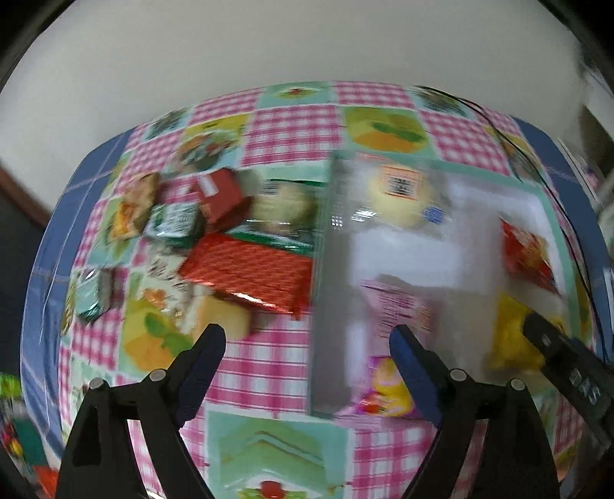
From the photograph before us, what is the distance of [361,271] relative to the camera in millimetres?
193

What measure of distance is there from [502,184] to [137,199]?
44.7 centimetres

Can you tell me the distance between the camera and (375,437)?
0.14 m

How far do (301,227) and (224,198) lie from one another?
0.266 feet

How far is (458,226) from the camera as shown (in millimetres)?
200

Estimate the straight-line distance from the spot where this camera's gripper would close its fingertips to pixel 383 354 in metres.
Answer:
0.05

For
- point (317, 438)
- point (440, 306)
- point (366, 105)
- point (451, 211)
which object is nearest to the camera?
point (317, 438)

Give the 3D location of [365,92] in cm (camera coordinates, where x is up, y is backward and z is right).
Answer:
(27.6, -29.7, 9.6)

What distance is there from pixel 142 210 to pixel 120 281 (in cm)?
8.9

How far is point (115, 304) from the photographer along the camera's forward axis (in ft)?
0.68

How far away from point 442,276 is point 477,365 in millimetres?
87

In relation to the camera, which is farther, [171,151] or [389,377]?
[171,151]

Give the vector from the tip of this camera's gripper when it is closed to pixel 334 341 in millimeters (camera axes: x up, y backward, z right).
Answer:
(-24, -43, 22)

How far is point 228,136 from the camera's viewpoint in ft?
0.93

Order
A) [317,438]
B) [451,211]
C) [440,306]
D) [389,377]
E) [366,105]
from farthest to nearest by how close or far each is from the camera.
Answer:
[366,105]
[451,211]
[440,306]
[317,438]
[389,377]

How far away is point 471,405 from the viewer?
0.167 ft

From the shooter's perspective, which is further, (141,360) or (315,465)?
(141,360)

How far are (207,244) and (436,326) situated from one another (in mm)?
213

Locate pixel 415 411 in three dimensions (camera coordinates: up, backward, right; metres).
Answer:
(-0.088, -0.110, 0.065)

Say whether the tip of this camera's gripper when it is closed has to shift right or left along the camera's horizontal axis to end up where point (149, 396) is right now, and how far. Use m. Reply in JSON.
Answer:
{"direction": "left", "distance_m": 0.051}

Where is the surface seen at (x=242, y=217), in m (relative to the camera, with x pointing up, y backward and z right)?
(0.046, -0.223, -0.063)

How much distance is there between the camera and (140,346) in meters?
0.19

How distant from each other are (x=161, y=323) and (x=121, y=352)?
71 millimetres

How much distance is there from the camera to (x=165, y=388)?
63mm

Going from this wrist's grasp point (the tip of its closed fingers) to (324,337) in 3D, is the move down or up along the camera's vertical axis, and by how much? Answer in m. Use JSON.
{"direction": "down", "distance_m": 0.022}

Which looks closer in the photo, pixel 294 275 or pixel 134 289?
pixel 294 275

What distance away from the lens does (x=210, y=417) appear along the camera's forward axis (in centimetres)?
15.6
